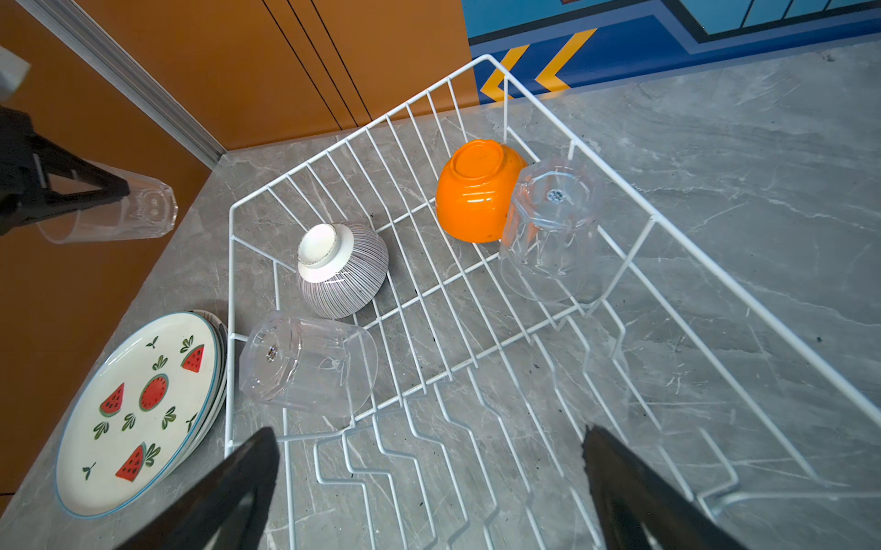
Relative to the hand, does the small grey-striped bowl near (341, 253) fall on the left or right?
left
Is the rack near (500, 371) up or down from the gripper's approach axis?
down
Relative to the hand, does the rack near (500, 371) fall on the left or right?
right
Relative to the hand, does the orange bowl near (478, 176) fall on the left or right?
right
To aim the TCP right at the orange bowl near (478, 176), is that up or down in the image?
up
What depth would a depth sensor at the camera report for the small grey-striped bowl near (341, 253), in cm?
32.8 cm
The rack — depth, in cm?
29.0 cm
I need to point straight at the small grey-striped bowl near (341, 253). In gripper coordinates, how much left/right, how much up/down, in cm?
9.1 cm left, then 4.8 cm down
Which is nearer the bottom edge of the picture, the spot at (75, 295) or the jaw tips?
the jaw tips
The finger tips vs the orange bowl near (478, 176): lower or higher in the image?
lower
